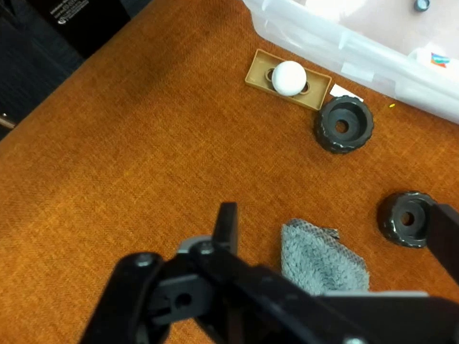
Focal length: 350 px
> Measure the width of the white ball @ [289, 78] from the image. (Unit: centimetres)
3.5 cm
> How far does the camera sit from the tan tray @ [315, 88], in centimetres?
38.5 cm
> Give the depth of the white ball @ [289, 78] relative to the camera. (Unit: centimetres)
35.5 cm
